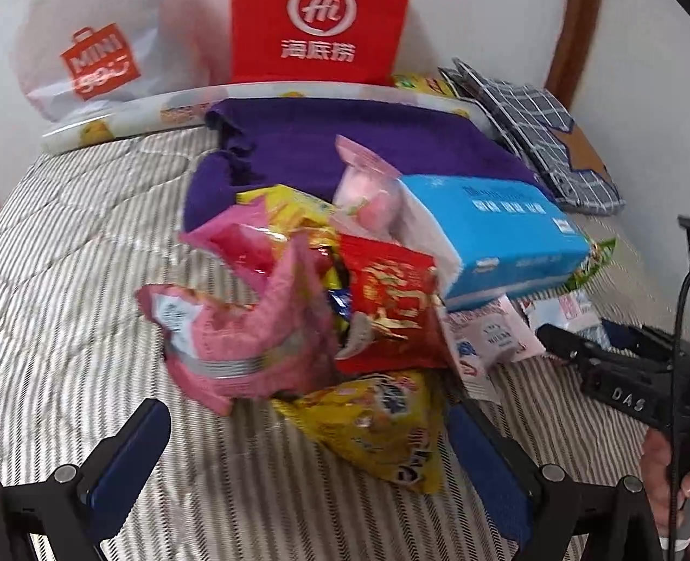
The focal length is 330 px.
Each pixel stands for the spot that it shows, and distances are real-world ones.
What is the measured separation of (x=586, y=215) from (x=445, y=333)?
1.381 ft

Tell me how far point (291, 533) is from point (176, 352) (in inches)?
3.85

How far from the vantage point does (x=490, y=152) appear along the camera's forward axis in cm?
37.8

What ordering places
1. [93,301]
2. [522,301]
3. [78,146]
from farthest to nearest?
[78,146] → [522,301] → [93,301]

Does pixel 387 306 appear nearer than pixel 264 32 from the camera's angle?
Yes

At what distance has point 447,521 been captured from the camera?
0.130 meters

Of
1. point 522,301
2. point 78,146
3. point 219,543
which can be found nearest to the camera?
point 219,543

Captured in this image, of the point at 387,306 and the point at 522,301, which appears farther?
the point at 522,301

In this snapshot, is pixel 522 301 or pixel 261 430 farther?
pixel 522 301

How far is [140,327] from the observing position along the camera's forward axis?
0.172 metres

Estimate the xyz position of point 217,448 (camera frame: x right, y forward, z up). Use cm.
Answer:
(-6.0, 13.7, -8.0)

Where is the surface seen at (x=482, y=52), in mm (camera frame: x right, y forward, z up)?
(291, 520, 466)

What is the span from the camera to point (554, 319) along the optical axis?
0.209 metres

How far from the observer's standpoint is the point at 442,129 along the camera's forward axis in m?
0.413

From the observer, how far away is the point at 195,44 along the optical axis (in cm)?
33.0

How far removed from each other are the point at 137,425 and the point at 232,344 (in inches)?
1.92

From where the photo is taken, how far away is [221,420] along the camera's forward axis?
14.7cm

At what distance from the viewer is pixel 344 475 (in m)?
0.140

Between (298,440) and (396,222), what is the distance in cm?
15.3

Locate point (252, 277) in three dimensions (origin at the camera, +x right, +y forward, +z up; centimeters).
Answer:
(-4.9, 17.3, 0.2)

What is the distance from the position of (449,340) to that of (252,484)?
11.6 centimetres

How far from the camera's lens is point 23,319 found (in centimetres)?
15.3

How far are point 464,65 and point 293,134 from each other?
0.328m
